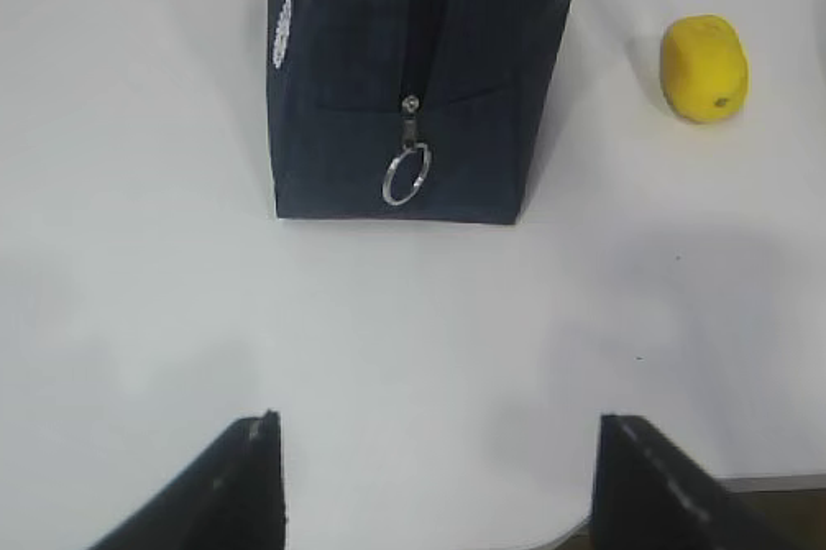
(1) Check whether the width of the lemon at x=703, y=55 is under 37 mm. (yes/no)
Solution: No.
